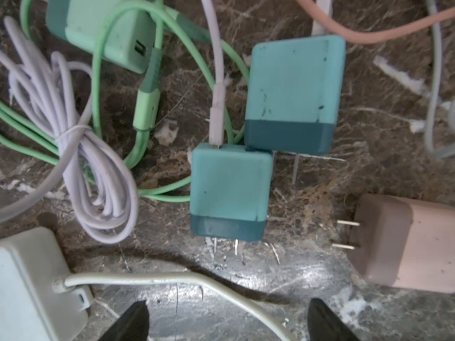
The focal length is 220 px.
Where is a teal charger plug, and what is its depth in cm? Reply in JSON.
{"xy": [296, 71], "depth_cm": 9.3}
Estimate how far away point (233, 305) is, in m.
0.15
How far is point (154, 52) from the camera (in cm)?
11.2
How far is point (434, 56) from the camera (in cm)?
11.2
